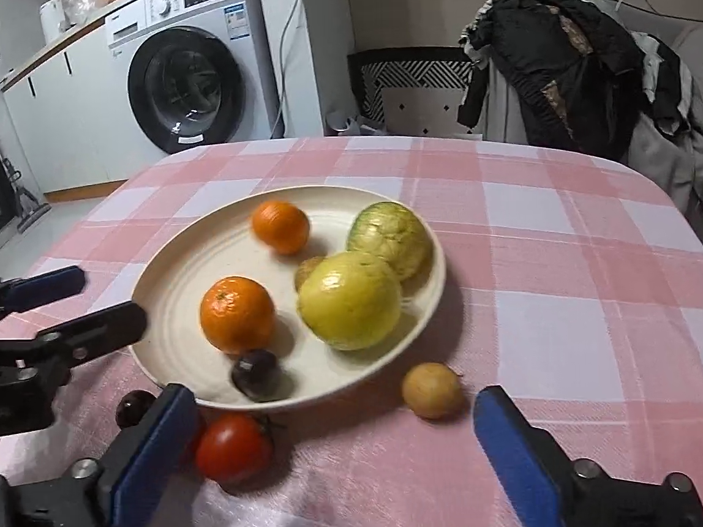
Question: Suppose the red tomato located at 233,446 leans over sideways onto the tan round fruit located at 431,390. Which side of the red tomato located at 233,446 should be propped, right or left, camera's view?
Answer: right

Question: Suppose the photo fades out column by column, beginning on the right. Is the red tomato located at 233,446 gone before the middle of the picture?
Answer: no

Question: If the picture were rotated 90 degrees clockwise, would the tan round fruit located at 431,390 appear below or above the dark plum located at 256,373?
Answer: below

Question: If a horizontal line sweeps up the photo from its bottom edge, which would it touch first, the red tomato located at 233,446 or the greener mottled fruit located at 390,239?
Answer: the red tomato

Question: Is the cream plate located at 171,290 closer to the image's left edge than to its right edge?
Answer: yes

